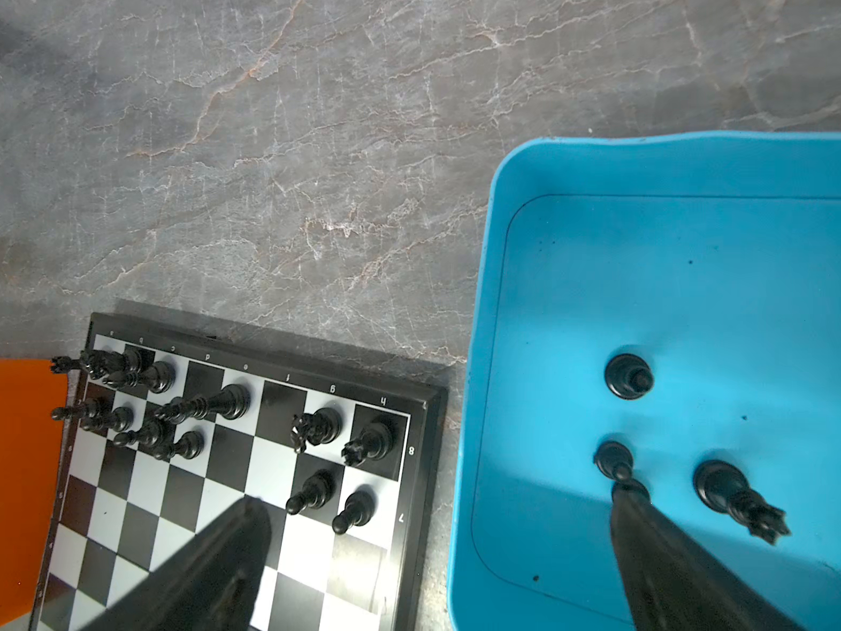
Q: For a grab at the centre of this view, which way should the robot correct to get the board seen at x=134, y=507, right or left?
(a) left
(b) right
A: a
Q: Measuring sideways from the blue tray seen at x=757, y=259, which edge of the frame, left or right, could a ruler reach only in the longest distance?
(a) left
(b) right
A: a
